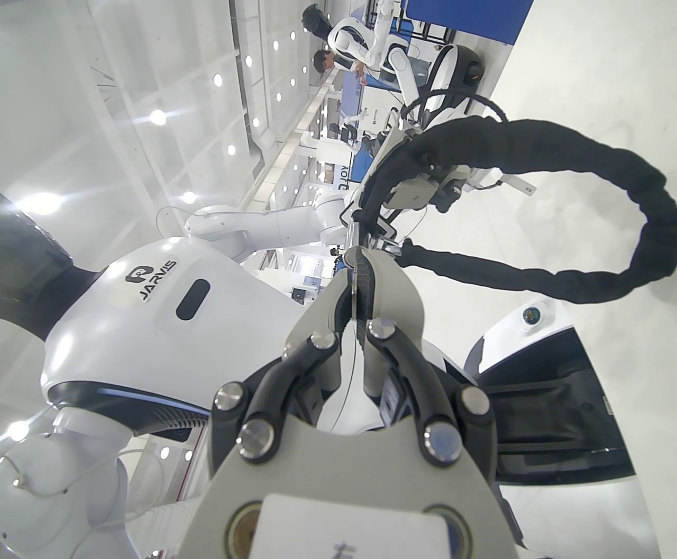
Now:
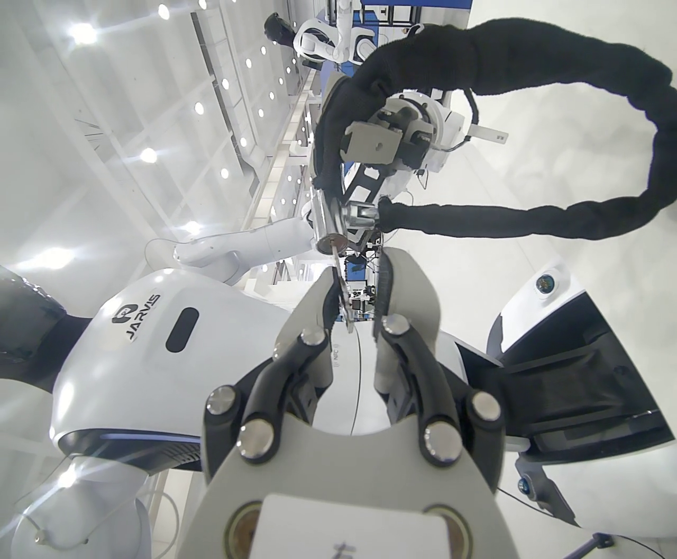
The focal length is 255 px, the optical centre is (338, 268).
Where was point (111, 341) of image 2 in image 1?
[122, 299]
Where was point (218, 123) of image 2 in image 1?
[233, 98]
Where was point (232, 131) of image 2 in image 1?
[246, 109]
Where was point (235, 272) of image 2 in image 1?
[242, 251]
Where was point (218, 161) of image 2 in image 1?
[226, 137]
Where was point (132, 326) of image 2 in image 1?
[146, 287]
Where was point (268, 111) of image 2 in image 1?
[286, 97]
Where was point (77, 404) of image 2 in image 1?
[76, 355]
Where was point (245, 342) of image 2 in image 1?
[250, 322]
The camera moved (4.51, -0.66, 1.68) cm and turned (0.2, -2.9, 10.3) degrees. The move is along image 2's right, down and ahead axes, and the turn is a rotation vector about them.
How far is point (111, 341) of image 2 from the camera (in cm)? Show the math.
In image 1: (122, 299)
Lens distortion: too large to triangulate
Estimated depth ≈ 33.2 cm
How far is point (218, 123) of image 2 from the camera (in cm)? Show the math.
In image 1: (233, 98)
Lens distortion: small
Without the rotation = (233, 98) rotated by (-0.2, 2.9, -10.3) degrees = (220, 123)
Parallax in x = 220 − 218 = 2 px, too small to triangulate
Estimated depth ≈ 461.7 cm
